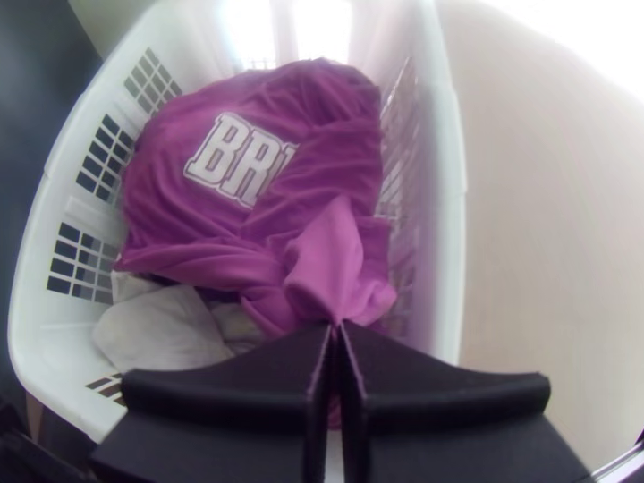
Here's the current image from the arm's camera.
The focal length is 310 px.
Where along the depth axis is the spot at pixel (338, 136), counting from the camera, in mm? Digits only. 339
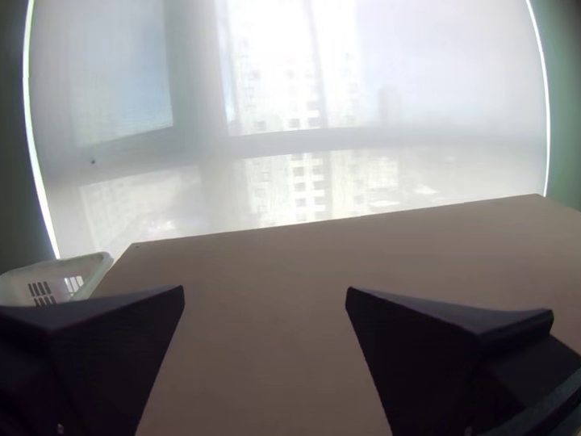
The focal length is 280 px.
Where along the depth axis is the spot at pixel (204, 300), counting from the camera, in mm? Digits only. 314
